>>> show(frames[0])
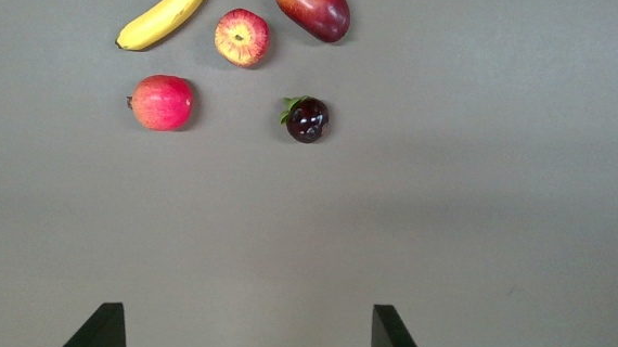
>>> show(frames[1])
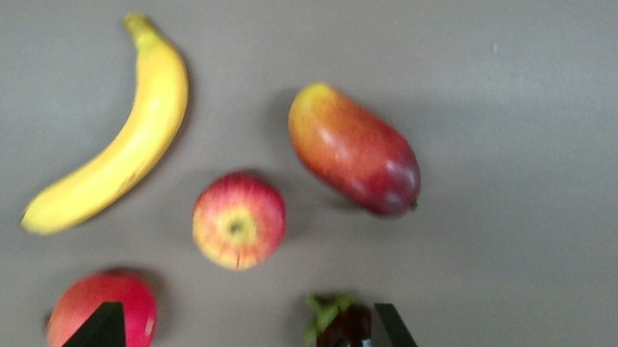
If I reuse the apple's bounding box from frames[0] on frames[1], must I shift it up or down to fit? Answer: down
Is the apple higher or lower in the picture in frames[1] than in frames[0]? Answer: lower
